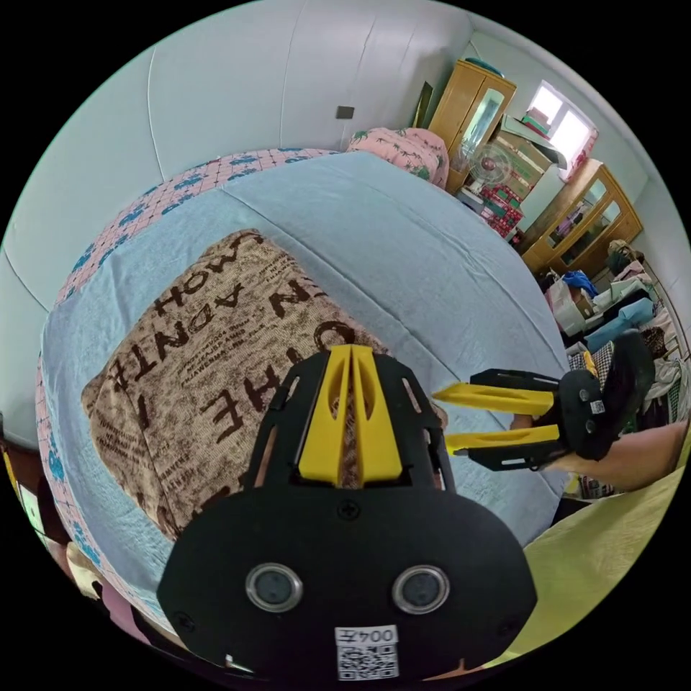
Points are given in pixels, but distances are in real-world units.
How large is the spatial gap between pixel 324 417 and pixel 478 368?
32.6 centimetres

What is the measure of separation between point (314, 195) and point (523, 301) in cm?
62.7

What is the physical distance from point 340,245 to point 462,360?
301 mm

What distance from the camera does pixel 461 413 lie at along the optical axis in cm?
27.4

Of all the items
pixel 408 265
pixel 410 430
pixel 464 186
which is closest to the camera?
pixel 410 430

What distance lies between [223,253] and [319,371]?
0.873ft

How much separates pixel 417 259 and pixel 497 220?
3.00 metres

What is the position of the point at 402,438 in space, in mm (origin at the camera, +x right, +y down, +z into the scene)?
(20, 32, 72)

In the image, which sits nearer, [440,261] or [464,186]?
[440,261]

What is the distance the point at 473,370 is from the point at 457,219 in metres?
0.52

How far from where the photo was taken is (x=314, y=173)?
0.48 m

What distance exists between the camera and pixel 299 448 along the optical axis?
0.07 m

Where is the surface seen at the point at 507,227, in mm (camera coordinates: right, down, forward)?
(2230, -1747, 2019)

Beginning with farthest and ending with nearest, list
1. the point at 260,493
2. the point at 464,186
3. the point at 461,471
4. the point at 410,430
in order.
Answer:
the point at 464,186, the point at 461,471, the point at 410,430, the point at 260,493

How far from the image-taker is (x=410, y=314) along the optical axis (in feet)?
1.06

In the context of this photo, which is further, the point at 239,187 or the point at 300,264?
the point at 239,187

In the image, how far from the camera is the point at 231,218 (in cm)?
35.0

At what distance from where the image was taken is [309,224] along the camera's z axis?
37.2 cm

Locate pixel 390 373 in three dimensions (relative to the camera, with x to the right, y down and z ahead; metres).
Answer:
(0.021, 0.010, 0.100)

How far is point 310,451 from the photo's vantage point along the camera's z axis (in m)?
0.07

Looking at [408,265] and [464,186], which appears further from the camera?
[464,186]

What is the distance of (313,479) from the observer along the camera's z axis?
0.200ft

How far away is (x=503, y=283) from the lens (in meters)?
0.43
